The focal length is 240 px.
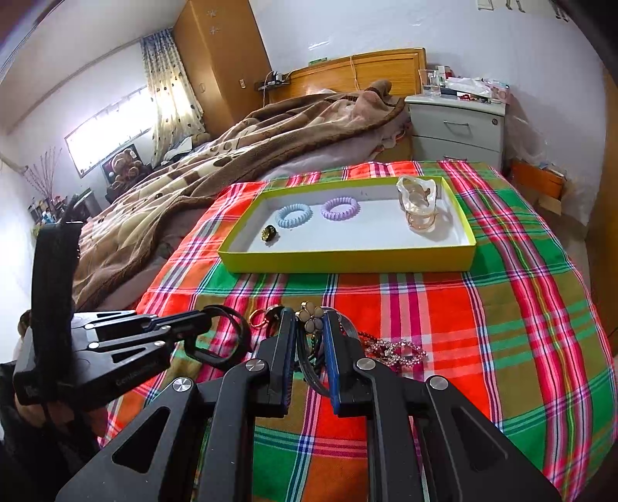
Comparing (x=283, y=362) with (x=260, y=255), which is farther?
(x=260, y=255)

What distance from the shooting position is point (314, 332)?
4.78 inches

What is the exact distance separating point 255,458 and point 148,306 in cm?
24.6

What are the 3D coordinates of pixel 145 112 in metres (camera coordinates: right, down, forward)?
(-1.713, -1.554, 1.718)

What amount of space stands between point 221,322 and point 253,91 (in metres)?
2.156

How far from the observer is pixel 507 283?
6.62 inches

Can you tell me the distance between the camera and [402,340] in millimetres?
167

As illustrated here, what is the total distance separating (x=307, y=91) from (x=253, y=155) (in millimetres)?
1304

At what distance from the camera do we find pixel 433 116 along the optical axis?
677 millimetres

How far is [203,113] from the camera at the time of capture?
6.613 ft

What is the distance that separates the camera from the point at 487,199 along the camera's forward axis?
0.262 metres

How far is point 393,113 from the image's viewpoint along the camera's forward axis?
722 millimetres

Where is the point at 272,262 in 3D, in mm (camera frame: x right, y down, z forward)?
(-36, 4, 249)

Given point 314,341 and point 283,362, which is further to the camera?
point 314,341

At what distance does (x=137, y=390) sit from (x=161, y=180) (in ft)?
3.700

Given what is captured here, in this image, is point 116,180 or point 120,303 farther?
point 116,180

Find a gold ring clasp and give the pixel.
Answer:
(257, 317)

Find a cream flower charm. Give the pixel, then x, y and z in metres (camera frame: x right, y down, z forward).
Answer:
[312, 317], at (0.003, 0.031, 0.124)

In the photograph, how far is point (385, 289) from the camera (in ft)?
0.686
